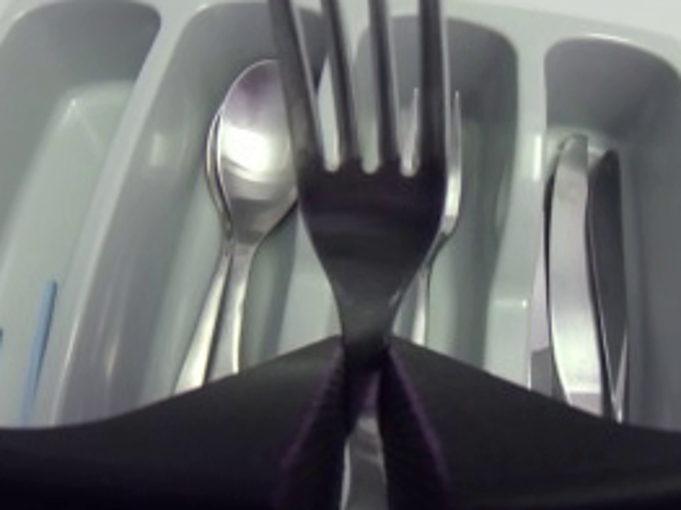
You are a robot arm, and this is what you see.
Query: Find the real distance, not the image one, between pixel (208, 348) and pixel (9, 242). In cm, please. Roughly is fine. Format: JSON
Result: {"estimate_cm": 11}
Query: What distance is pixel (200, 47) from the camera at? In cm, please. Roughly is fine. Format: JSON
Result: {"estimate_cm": 21}
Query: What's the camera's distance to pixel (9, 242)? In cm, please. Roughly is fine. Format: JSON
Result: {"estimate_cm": 23}
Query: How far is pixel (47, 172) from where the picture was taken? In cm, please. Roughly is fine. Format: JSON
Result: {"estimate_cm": 24}
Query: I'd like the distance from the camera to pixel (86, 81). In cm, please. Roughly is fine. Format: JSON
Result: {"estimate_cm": 26}
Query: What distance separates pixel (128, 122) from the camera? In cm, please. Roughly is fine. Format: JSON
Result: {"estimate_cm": 18}
